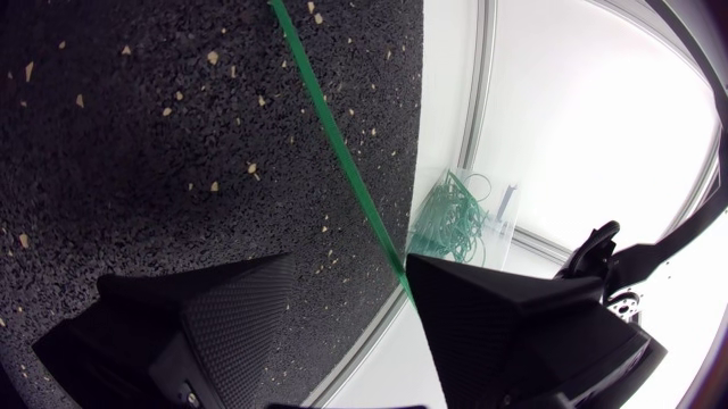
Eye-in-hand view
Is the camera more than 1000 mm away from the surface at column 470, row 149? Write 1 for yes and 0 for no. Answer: 0
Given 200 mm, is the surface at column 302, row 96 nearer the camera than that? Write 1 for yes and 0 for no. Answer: 1
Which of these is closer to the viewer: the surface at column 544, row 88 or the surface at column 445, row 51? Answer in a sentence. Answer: The surface at column 445, row 51 is in front.
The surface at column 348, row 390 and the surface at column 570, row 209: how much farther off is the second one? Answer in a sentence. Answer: It's 88 mm farther away.
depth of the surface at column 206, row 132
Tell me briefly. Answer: About 92 mm from the camera.
